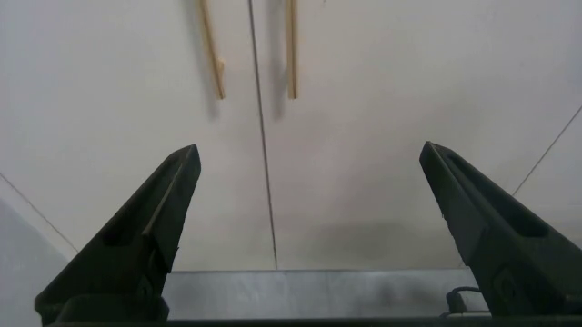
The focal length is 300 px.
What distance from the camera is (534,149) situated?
39.1 cm

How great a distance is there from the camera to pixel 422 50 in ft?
0.93

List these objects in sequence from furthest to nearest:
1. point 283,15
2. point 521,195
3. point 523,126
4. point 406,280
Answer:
point 406,280 > point 521,195 > point 523,126 > point 283,15

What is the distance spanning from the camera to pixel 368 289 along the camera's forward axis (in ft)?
2.41

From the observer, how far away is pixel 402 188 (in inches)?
17.34

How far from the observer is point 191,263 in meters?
0.63

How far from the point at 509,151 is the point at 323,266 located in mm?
405

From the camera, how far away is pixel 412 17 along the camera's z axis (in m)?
0.26

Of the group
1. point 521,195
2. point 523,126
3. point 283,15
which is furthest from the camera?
point 521,195

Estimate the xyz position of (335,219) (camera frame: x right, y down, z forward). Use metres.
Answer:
(0.077, 0.090, 0.498)

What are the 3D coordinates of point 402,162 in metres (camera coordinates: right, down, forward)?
(0.153, -0.005, 0.398)

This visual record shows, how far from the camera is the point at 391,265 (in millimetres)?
649

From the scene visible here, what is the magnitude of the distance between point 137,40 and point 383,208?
0.40 metres

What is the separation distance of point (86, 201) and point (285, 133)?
0.32m

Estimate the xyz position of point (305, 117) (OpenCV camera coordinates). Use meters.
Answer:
(0.018, -0.055, 0.338)

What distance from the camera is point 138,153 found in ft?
1.22

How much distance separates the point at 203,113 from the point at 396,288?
653mm

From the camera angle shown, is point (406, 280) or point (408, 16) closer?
point (408, 16)

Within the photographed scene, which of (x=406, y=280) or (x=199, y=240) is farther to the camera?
(x=406, y=280)

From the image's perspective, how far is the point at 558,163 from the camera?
1.354 ft

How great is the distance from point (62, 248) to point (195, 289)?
0.32 metres

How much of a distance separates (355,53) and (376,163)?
16.5 centimetres
